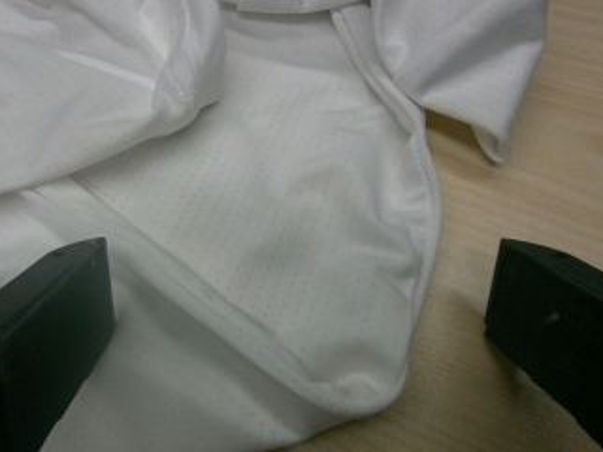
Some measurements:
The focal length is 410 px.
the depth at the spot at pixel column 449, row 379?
Roughly 0.103m
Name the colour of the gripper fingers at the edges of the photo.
The gripper fingers are black.
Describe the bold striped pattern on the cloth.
The cloth has no bold stripes; it is plain with tiny perforation-like dots.
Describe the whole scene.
A crumpled piece of white fabric with stitched seams and tiny dots lies on a light wood-look surface. Two dark gripper fingers reach in from the left and right edges, with the fabric spread between and beneath them.
